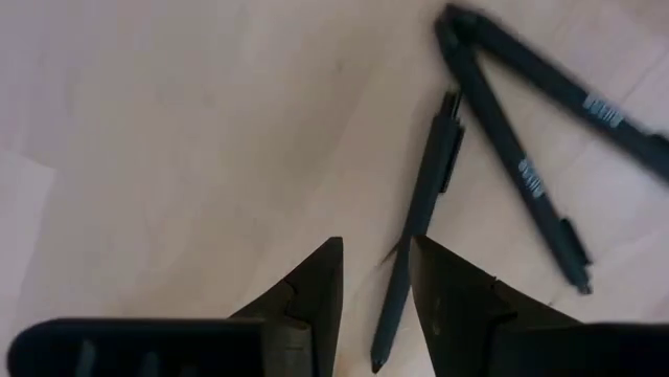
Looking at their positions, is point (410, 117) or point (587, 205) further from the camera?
point (587, 205)

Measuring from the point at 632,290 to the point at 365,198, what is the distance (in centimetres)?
16.7

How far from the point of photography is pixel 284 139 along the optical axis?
5.70 inches

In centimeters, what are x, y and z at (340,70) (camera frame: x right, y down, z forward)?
(0.1, -4.9, 13.6)

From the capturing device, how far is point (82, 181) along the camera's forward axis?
5.74 inches

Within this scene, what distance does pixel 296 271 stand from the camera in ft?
0.250

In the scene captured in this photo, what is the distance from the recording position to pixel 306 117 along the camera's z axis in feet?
0.466

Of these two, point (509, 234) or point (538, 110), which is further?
point (509, 234)

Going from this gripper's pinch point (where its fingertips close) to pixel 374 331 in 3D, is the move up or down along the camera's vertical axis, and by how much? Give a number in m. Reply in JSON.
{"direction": "down", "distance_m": 0.058}

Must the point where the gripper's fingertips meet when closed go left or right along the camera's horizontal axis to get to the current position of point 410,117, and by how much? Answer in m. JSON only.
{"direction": "right", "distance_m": 0.021}

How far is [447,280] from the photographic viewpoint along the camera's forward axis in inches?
2.89

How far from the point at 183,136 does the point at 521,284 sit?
0.607ft

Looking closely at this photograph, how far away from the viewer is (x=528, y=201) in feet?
0.508

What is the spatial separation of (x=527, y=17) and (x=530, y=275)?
128 mm

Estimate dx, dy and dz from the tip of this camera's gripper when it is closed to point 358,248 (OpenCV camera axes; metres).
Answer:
(0.000, 0.009, 0.058)

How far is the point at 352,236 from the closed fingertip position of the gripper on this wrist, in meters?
0.055

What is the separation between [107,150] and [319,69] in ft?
0.313

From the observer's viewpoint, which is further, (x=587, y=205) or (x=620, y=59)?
(x=587, y=205)

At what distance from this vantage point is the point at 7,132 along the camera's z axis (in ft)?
0.447

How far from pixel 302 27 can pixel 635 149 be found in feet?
0.505

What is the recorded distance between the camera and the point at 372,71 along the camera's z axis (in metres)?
0.137

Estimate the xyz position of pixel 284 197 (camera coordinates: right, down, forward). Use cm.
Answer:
(-2.4, 0.2, 15.5)

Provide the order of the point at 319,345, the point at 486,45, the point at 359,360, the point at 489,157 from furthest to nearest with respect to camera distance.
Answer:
the point at 359,360
the point at 489,157
the point at 486,45
the point at 319,345

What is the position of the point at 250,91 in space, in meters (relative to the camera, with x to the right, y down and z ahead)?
(-0.035, -0.041, 0.137)

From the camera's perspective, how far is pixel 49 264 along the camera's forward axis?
16.0cm

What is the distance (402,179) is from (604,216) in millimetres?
108

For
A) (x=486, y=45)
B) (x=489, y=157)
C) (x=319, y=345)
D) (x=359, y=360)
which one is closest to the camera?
(x=319, y=345)
